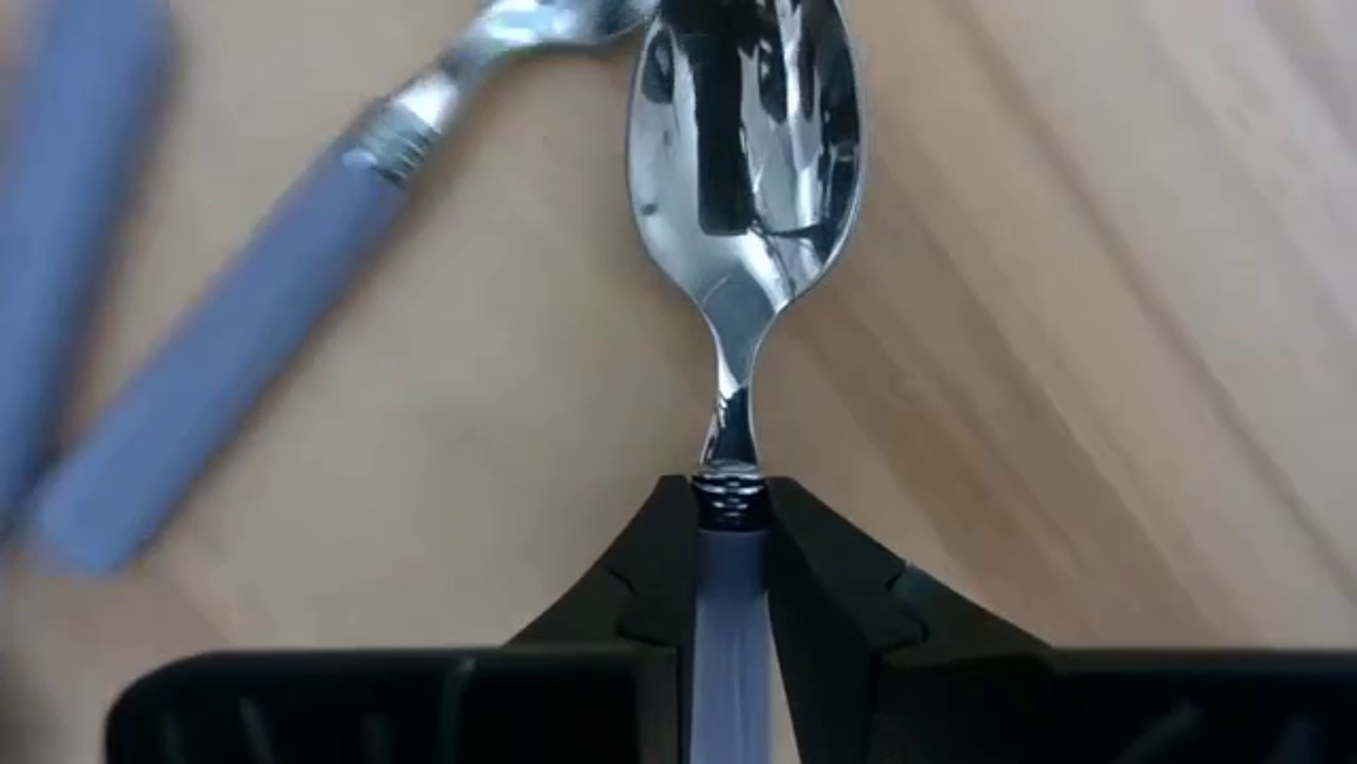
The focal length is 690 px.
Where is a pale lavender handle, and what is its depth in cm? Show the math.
Pixel: (111, 491)
Endpoints: (178, 331), (257, 398)
Size in pixels = √((257 - 178)² + (398 - 331)²) = 104 px
Physical size ≈ 1.6 cm
Depth = focal length × physical size / size in pixels = 690 × 1.6 / 104 = 10.6 cm
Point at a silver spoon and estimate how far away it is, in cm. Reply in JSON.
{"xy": [747, 109], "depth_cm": 9.7}
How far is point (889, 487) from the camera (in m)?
0.118
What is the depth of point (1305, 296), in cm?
11.5
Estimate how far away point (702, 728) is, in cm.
10.3
